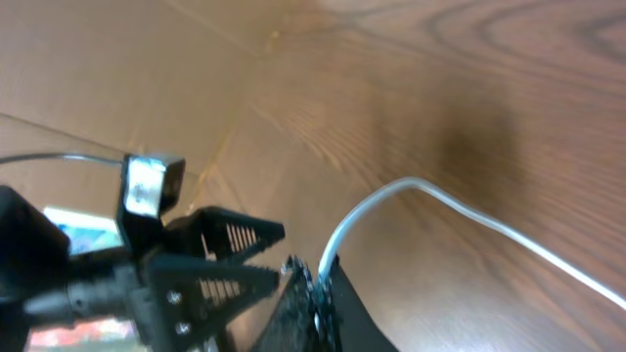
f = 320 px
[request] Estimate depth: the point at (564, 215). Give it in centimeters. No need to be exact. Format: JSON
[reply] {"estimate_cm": 27}
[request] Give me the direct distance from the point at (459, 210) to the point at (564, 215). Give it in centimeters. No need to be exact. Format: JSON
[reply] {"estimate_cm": 9}
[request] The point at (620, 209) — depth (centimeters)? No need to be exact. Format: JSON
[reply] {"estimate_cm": 25}
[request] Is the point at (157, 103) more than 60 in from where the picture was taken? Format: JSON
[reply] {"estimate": false}
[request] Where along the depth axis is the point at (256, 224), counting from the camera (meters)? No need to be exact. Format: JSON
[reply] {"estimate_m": 0.30}
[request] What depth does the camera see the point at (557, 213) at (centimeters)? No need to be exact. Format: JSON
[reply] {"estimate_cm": 27}
